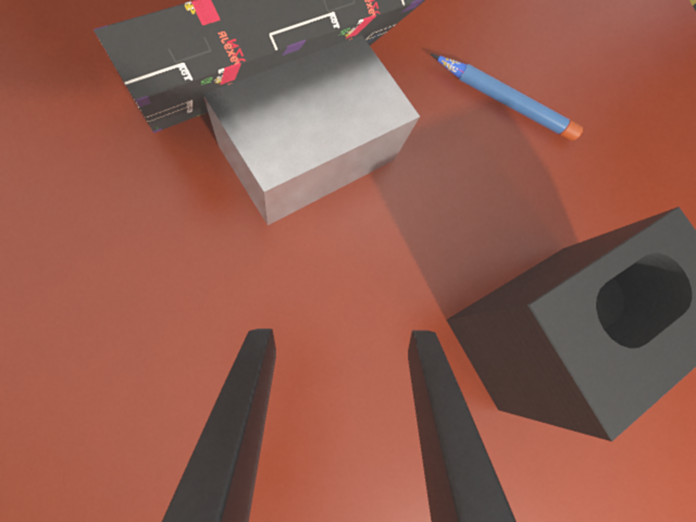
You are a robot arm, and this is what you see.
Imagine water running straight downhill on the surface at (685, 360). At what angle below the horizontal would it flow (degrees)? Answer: 0
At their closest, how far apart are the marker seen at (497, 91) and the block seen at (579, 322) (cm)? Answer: 8.5
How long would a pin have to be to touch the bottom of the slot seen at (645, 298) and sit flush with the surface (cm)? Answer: 3.2
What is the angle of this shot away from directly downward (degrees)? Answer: 18
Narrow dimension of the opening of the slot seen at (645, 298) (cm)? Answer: 2.9
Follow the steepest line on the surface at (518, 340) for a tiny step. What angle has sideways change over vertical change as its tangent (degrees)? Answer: 0
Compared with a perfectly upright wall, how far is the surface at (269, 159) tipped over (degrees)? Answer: 90
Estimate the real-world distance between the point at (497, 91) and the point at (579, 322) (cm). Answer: 18.2
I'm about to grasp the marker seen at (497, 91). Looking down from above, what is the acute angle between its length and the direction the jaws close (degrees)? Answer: 24
